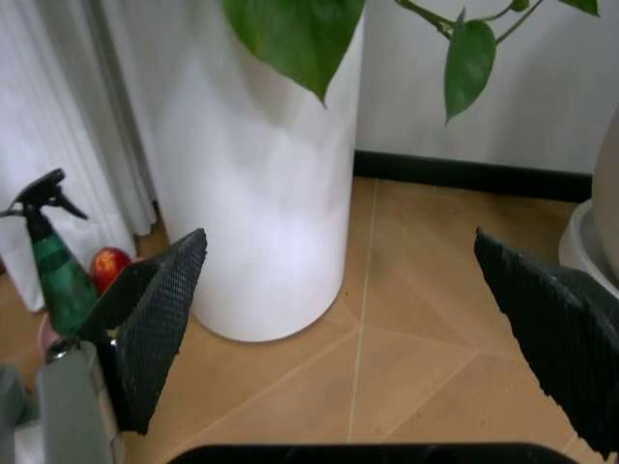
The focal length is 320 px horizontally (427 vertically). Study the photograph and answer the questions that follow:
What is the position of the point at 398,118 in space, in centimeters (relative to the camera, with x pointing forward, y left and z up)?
(86.8, -25.8, 24.3)

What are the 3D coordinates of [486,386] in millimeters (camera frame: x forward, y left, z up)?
(507, -293, -184)

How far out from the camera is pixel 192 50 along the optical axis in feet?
1.148

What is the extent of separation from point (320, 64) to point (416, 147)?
2.212 ft

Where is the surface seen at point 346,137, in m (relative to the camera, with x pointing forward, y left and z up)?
(0.483, -0.063, 0.113)

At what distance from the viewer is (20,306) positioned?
2.114 ft

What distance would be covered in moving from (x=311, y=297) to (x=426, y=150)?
1.751 ft

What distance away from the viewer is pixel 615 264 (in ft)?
1.615

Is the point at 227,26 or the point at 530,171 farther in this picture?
the point at 530,171

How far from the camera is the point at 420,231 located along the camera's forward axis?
0.769 meters

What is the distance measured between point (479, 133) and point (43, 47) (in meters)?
0.940

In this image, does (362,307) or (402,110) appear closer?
(362,307)

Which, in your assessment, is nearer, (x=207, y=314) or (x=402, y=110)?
(x=207, y=314)

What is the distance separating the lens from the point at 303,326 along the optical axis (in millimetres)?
576

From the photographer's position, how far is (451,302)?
2.044 ft

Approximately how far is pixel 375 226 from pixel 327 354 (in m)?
0.321

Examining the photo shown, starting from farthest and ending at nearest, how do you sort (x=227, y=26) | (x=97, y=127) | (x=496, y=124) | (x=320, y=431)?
(x=496, y=124)
(x=97, y=127)
(x=320, y=431)
(x=227, y=26)

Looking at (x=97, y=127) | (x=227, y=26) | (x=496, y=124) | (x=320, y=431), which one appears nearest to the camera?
(x=227, y=26)

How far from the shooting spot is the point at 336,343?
1.859 ft

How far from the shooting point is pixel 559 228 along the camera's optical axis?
0.762m

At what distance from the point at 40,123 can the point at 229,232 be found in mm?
376

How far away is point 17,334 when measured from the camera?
59.6cm

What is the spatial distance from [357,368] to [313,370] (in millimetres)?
74
